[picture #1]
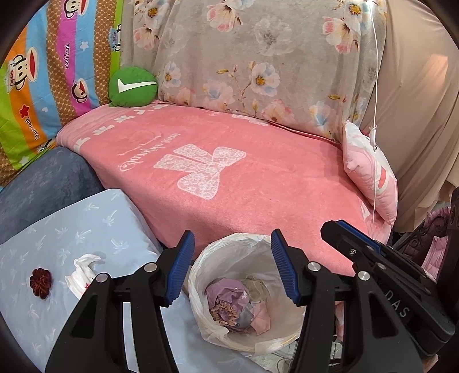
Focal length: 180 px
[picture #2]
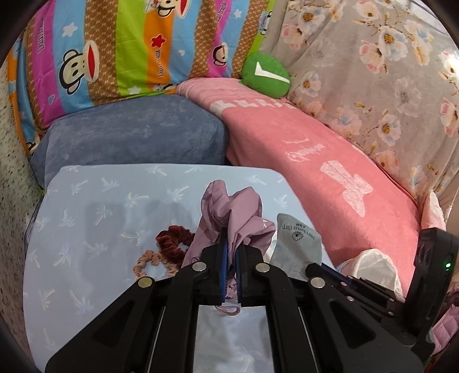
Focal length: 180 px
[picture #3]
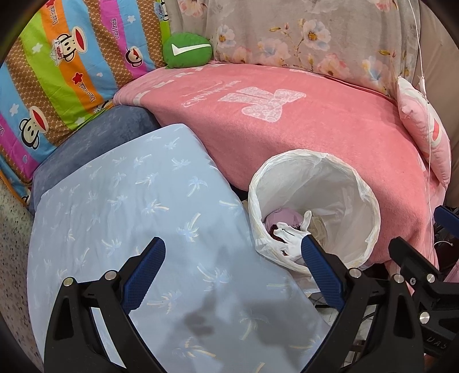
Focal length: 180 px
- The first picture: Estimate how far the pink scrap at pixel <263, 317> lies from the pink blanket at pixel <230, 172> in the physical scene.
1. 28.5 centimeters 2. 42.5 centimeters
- 2. 42.5 centimeters
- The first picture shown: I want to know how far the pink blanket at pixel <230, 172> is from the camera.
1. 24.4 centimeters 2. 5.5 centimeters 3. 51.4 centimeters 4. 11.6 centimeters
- 3. 51.4 centimeters
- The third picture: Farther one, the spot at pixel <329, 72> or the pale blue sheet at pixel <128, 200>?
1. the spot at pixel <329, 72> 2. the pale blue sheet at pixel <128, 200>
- 1. the spot at pixel <329, 72>
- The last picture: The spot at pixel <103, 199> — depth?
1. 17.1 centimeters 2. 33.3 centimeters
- 2. 33.3 centimeters
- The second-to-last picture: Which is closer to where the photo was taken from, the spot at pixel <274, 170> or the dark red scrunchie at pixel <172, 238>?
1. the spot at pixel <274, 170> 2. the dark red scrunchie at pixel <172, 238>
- 2. the dark red scrunchie at pixel <172, 238>
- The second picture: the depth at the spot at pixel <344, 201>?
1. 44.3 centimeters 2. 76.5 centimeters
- 1. 44.3 centimeters
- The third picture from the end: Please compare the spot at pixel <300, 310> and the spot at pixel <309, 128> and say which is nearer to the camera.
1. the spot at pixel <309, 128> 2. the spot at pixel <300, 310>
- 2. the spot at pixel <300, 310>
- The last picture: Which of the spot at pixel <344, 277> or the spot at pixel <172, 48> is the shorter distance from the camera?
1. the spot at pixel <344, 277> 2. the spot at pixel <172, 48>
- 1. the spot at pixel <344, 277>
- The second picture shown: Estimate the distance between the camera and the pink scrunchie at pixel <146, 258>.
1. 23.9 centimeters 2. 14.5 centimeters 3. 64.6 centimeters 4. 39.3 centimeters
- 1. 23.9 centimeters
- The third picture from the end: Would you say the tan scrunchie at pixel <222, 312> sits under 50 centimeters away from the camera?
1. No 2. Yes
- 2. Yes
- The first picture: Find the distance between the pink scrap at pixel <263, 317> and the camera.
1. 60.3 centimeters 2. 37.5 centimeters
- 2. 37.5 centimeters
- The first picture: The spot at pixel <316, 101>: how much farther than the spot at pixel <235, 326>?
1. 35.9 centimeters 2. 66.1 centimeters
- 1. 35.9 centimeters
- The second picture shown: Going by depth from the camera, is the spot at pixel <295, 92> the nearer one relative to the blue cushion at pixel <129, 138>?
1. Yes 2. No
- 2. No
